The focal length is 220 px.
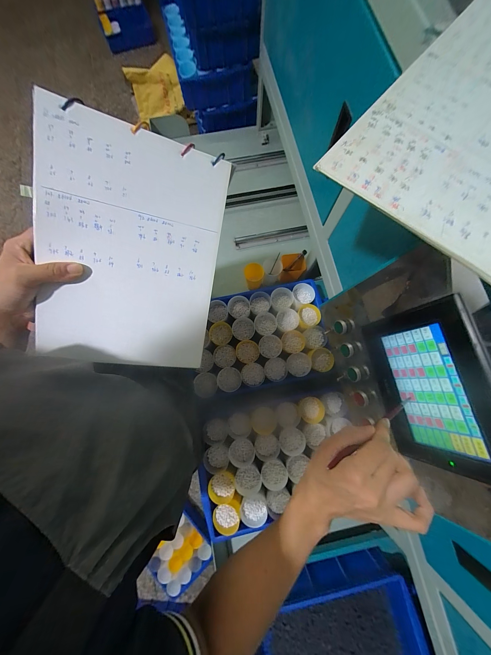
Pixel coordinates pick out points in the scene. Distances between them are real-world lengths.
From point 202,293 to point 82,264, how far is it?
14.8cm

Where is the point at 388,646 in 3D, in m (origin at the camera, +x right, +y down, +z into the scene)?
(0.322, 0.716, 0.492)

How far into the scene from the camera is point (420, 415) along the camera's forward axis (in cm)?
29.7

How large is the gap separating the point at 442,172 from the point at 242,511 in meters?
0.685

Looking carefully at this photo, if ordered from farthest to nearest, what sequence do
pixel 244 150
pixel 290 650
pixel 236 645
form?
pixel 244 150 → pixel 290 650 → pixel 236 645

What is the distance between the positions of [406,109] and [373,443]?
337 millimetres

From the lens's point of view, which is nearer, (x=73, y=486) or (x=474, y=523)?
(x=73, y=486)

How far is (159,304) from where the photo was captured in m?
0.309

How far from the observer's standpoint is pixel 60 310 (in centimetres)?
27.6

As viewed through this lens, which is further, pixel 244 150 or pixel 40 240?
pixel 244 150

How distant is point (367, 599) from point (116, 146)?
1.011 metres

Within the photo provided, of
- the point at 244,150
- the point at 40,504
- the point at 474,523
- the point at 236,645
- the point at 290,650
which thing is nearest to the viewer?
the point at 40,504

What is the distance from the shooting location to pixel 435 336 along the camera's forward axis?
10.36 inches

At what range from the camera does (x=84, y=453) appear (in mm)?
192

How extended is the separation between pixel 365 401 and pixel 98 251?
46.7cm

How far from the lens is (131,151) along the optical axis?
0.252 meters

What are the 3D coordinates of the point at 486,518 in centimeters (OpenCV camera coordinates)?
(27.1, 21.5, 24.6)

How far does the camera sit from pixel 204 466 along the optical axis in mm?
546

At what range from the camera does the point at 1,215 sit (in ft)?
4.533

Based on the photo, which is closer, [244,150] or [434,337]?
[434,337]

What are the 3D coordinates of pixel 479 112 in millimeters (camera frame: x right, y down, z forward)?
(220, -202, 206)

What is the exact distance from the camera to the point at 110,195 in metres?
0.260

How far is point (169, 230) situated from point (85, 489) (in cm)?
28.2
